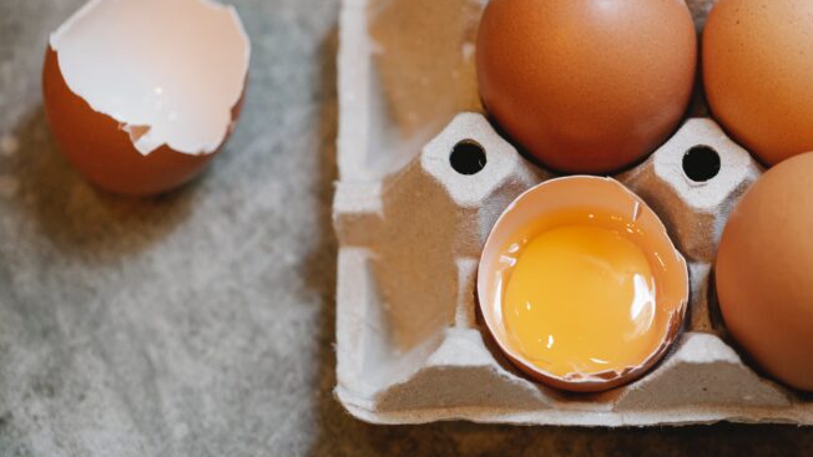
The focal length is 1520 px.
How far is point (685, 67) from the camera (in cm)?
28.8
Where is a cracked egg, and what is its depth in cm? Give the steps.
Location: (581, 285)
Edge pixels: (536, 186), (629, 380)
Span in pixels = sqrt((629 - 536)**2 + (380 - 186)**2) = 215 px
True span ~ 4.1 cm
Depth = focal length * true span / span in pixels = 1520 * 4.1 / 215 = 29.0 cm
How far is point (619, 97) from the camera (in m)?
0.282
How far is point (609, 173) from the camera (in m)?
0.299
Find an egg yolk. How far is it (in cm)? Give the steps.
Location: (580, 299)
Edge pixels: (503, 257), (659, 341)
Span in pixels = sqrt((659 - 503)**2 + (341 - 257)**2) = 177 px
True span ~ 3.4 cm
Depth = focal length * true span / span in pixels = 1520 * 3.4 / 177 = 29.2 cm
